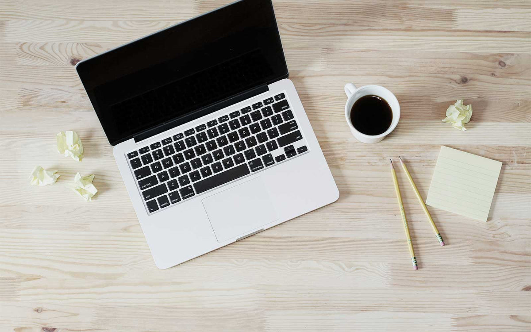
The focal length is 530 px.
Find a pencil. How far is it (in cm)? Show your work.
Location: (404, 218)
Opposite edges: (390, 159), (416, 268)
Size in the image = sqrt((416 - 390)^2 + (268 - 159)^2) = 112 px
Actual size: about 18.3 cm
Depth = focal length * actual size / size in the image = 530 * 18.3 / 112 = 86.6 cm
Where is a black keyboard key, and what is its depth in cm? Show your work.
Location: (221, 178)
Opposite edges: (195, 189), (248, 167)
Size in the image = sqrt((248 - 195)^2 + (189 - 167)^2) = 57 px
Actual size: about 9.3 cm
Depth = focal length * actual size / size in the image = 530 * 9.3 / 57 = 86.5 cm
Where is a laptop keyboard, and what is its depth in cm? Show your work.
Location: (216, 152)
Opposite edges: (138, 183), (295, 120)
Size in the image = sqrt((295 - 138)^2 + (183 - 120)^2) = 169 px
Actual size: about 27.7 cm
Depth = focal length * actual size / size in the image = 530 * 27.7 / 169 = 86.9 cm
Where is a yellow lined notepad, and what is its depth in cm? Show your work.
Location: (463, 183)
Opposite edges: (435, 169), (492, 197)
Size in the image = sqrt((492 - 435)^2 + (197 - 169)^2) = 64 px
Actual size: about 10.5 cm
Depth = focal length * actual size / size in the image = 530 * 10.5 / 64 = 87.0 cm
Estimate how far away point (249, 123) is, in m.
0.873
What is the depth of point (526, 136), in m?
0.895
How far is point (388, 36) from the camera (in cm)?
92.2
